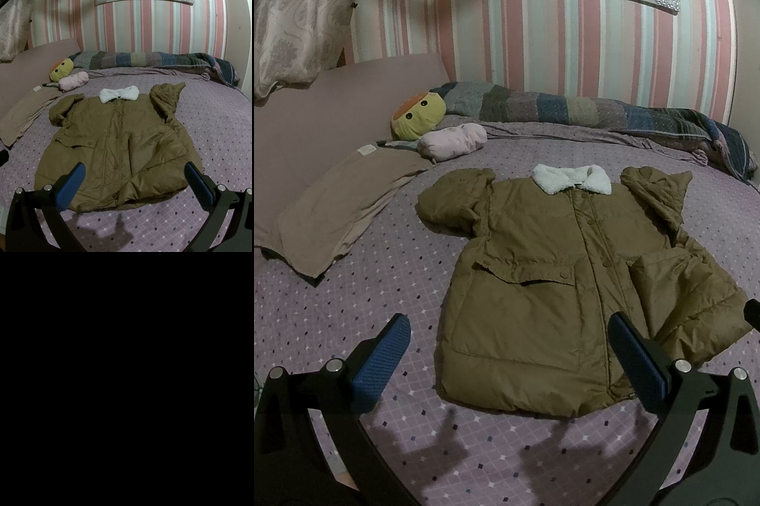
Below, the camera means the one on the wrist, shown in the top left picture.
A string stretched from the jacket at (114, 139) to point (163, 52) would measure 1524 millimeters.
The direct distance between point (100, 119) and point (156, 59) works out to 929 millimeters.
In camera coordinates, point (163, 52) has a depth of 1366 millimeters.
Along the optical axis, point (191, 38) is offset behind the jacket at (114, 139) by 657 millimeters.
